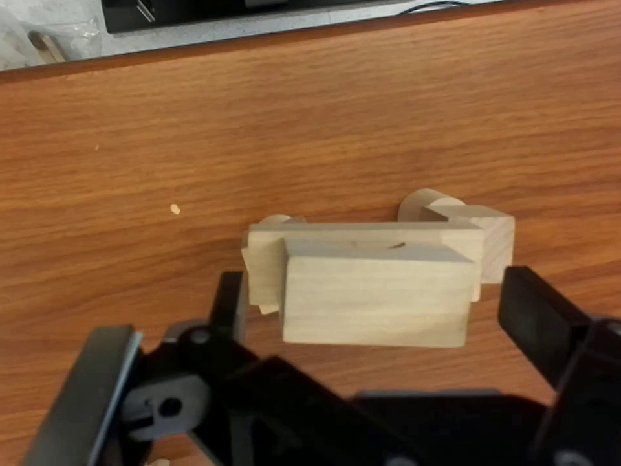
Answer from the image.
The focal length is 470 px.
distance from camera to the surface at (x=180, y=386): 4.3 inches
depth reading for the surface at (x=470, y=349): 10.8 inches
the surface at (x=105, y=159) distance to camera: 9.1 inches
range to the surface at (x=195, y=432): 4.4 inches
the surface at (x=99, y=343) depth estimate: 4.1 inches
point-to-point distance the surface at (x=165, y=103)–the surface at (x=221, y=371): 6.6 inches
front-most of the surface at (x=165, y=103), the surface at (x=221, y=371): The surface at (x=221, y=371)
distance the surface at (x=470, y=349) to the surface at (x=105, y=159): 8.7 inches
